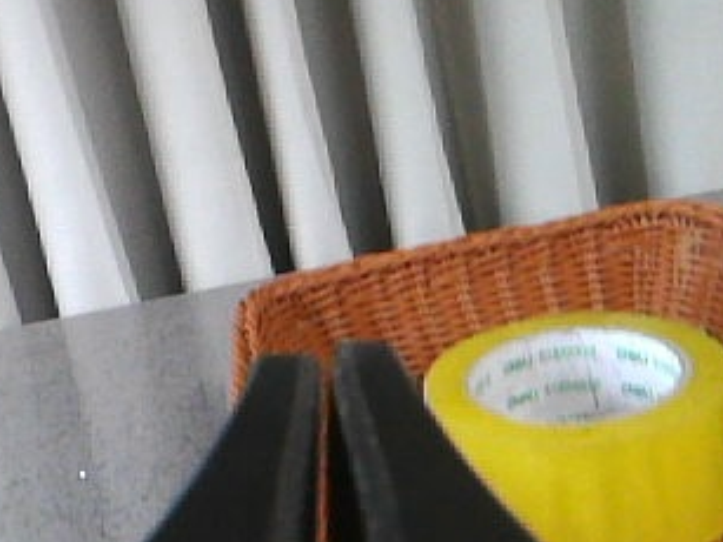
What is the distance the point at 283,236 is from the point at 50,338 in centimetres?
17.1

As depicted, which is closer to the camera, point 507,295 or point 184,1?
point 507,295

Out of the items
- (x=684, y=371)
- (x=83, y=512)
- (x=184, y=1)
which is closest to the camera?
(x=684, y=371)

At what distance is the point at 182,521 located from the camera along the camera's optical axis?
0.272 ft

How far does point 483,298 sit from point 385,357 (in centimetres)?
47.2

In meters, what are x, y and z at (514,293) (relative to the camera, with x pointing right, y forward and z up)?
(0.076, 0.576, -0.011)

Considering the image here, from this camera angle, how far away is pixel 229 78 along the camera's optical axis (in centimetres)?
76.8

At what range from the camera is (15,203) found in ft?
2.61

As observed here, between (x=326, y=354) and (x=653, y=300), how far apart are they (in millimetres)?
163

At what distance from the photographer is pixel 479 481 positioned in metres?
0.09

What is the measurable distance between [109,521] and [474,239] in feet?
0.71

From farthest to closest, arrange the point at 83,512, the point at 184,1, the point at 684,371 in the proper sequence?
the point at 184,1, the point at 83,512, the point at 684,371

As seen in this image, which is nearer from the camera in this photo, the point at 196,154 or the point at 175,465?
the point at 175,465

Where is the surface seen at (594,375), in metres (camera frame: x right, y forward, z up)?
(0.093, 0.472, -0.041)

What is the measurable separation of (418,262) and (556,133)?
243mm

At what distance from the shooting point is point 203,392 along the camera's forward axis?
63.3 centimetres

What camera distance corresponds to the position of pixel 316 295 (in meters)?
0.57

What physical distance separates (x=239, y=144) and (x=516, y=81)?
193 millimetres

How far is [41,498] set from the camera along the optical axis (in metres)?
0.56

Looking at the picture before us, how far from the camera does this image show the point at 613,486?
0.39 m

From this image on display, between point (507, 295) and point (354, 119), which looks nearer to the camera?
point (507, 295)

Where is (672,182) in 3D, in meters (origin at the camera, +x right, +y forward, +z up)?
(0.216, 0.806, 0.062)

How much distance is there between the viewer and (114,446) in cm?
59.3
